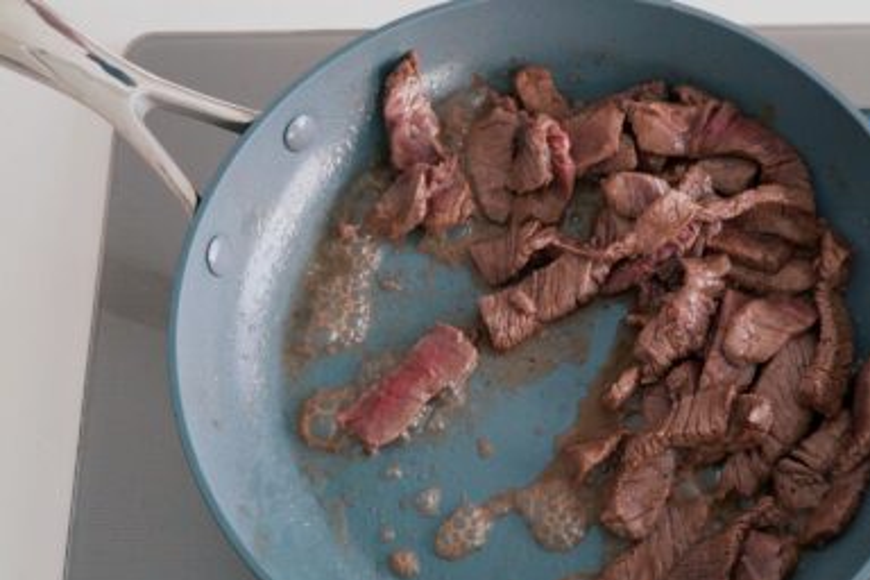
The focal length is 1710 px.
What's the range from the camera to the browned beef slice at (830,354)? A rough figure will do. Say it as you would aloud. sixty-five centimetres
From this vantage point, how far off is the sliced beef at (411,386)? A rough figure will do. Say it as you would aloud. sixty-five centimetres
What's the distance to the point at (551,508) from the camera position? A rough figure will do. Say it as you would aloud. sixty-five centimetres
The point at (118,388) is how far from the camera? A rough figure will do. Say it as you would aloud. sixty-seven centimetres
